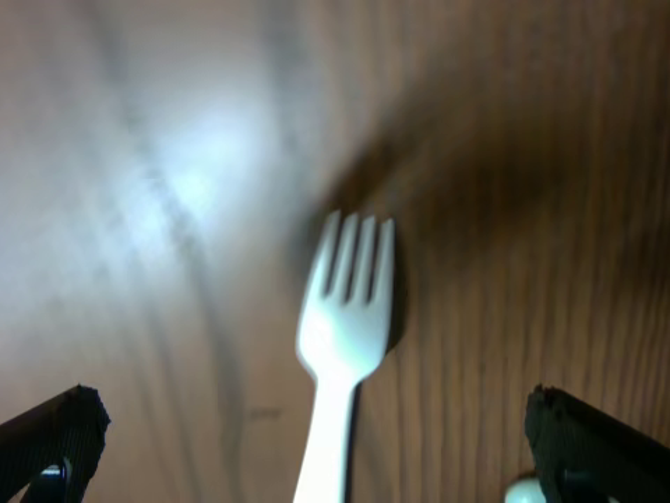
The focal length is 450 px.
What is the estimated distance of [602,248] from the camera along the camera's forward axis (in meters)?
0.125

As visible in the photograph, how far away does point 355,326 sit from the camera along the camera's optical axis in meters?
0.134

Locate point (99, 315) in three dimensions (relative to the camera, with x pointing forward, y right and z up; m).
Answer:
(0.162, -0.087, -0.023)

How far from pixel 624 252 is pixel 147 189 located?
138mm

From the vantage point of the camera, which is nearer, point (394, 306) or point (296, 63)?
point (296, 63)

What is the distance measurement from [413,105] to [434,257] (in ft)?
0.142

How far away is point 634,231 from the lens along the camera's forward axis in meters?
0.122

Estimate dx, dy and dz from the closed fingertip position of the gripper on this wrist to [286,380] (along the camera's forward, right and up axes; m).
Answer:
(0.065, -0.011, -0.012)

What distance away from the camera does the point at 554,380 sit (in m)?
0.143

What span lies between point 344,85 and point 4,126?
0.361ft

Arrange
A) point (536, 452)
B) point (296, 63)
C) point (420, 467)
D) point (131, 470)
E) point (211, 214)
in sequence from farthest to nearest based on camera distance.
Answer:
point (131, 470)
point (420, 467)
point (211, 214)
point (296, 63)
point (536, 452)

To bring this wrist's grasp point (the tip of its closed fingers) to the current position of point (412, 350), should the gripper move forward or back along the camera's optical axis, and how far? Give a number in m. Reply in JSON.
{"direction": "forward", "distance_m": 0.052}

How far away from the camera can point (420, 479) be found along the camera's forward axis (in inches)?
6.62

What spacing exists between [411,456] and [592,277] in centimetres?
8.7

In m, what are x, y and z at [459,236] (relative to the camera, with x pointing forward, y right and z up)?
(0.130, 0.035, 0.004)

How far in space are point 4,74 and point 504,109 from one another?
0.145 metres

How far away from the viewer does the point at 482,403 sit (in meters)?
0.150

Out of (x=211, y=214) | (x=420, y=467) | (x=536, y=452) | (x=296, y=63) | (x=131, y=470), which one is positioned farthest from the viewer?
(x=131, y=470)

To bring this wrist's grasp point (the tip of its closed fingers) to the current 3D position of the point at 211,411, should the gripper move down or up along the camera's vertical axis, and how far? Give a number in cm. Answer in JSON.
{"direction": "down", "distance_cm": 2.8}

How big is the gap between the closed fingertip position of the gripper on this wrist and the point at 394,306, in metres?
0.055

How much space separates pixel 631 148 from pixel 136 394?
0.183 metres

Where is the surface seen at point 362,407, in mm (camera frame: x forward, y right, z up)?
(159, 9, -54)

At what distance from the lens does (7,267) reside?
161 millimetres

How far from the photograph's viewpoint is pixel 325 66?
117mm

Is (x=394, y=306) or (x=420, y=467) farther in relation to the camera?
(x=420, y=467)

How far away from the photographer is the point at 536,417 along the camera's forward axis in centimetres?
9.5

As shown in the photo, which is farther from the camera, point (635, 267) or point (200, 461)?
point (200, 461)
